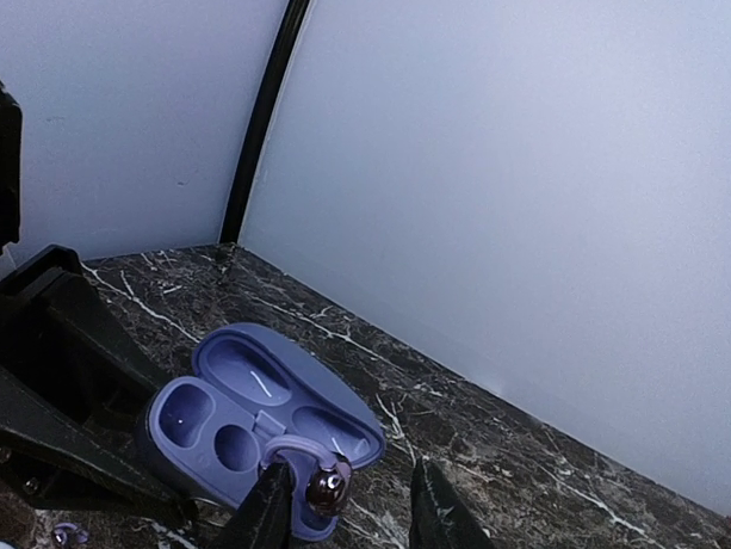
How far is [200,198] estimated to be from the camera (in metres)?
0.777

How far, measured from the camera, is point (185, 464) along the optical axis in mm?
85

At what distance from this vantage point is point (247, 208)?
2.824ft

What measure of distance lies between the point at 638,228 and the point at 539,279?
6.82 inches

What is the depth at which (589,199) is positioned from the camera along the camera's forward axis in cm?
53.3

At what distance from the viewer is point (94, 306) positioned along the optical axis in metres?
0.119

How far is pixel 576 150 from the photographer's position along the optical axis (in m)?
0.531

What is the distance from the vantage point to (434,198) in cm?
65.2

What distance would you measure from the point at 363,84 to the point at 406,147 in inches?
5.86

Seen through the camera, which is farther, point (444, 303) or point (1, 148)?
point (444, 303)

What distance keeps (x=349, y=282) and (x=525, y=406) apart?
38.0 cm

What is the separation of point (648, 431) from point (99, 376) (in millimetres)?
711

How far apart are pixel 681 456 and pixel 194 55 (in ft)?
3.507

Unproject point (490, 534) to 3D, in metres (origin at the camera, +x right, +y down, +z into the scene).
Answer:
(0.126, 0.255, 0.336)

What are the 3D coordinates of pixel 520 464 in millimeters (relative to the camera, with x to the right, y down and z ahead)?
(199, 241, 457)

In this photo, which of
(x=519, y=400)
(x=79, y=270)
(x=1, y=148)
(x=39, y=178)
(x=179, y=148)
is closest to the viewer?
(x=1, y=148)

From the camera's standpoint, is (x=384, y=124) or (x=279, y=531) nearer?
(x=279, y=531)

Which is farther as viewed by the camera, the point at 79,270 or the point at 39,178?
the point at 39,178

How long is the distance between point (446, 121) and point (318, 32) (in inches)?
13.11

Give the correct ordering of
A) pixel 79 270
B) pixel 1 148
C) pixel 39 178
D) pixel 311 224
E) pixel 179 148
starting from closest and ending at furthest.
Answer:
1. pixel 1 148
2. pixel 79 270
3. pixel 39 178
4. pixel 179 148
5. pixel 311 224

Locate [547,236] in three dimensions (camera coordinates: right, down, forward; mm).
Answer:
(274, -56, 573)

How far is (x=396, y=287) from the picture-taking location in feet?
2.317

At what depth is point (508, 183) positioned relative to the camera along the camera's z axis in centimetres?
59.0
